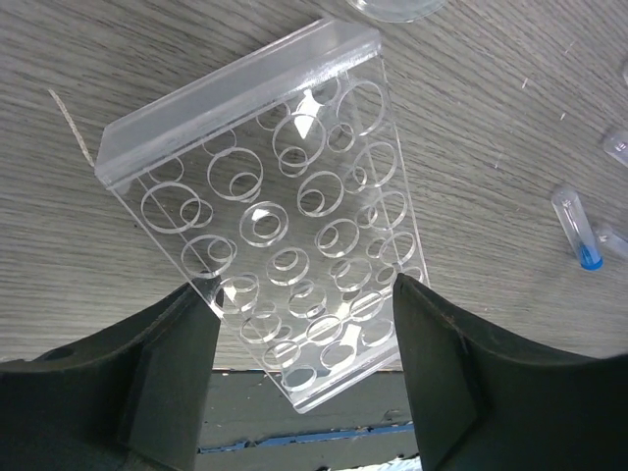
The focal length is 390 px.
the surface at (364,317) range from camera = 15.6 centimeters
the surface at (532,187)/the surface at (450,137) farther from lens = The surface at (532,187)
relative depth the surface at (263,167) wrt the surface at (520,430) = 5.7 centimeters
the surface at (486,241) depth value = 21.0 centimeters
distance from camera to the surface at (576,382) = 4.9 centimeters
